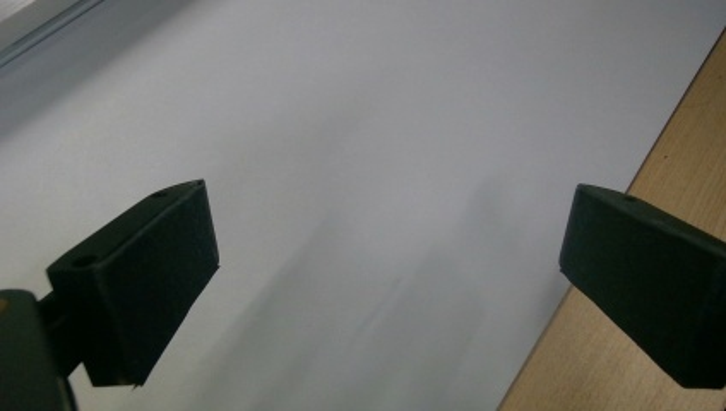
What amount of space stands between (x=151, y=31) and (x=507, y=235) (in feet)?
0.618

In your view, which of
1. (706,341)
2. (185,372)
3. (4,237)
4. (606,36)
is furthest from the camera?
(606,36)

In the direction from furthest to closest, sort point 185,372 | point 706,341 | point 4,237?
point 4,237, point 185,372, point 706,341

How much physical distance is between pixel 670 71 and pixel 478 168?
10.0 centimetres

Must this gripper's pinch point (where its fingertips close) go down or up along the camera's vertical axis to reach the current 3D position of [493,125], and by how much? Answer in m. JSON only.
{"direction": "up", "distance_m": 0.034}

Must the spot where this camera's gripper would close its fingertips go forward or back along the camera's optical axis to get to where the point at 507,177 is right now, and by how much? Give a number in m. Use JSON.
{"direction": "forward", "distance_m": 0.029}

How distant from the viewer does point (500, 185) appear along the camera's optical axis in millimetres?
139

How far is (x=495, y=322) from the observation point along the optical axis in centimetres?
11.8

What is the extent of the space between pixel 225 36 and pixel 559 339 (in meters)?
0.188

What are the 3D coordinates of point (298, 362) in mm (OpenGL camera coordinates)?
(-20, -48, -115)

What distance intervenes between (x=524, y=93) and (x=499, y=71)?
0.015m

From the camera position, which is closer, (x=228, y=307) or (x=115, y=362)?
(x=115, y=362)

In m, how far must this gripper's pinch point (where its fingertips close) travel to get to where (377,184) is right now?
0.031

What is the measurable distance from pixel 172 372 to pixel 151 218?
0.066 m

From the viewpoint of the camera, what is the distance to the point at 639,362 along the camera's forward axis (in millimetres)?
115

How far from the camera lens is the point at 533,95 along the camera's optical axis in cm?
15.6

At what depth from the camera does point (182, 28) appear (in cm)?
18.1

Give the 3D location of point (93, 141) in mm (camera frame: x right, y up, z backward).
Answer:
(-113, 27, -154)

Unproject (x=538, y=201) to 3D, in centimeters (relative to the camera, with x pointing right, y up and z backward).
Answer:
(6.4, 0.2, -13.6)

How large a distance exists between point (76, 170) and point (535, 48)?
0.663 ft

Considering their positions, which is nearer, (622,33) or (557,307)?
(557,307)

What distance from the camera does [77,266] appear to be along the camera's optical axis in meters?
0.062

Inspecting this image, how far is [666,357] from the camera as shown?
6.2 cm

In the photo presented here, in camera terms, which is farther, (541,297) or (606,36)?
(606,36)

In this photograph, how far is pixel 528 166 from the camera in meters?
0.142

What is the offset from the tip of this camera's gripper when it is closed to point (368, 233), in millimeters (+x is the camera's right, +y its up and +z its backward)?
(-8, -8, -21)

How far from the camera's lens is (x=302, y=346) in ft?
0.383
